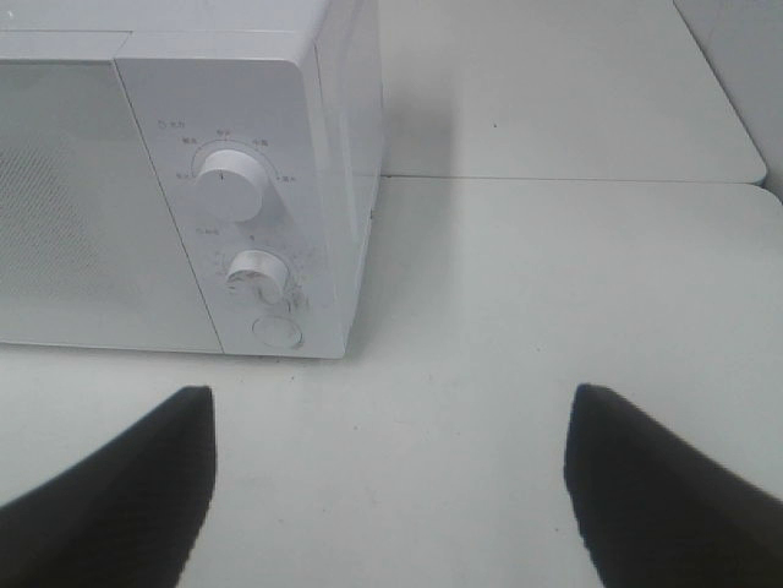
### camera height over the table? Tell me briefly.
The camera is at 38.7 cm.

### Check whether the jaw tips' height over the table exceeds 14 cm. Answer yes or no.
Yes.

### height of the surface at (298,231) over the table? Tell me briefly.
It's 14.5 cm up.

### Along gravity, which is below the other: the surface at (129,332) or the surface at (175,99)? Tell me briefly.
The surface at (129,332) is lower.

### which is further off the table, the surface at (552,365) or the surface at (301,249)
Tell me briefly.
It's the surface at (301,249).

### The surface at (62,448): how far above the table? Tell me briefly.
It's 0.0 cm up.

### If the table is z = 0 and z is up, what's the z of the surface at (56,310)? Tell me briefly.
Its height is 5.8 cm.

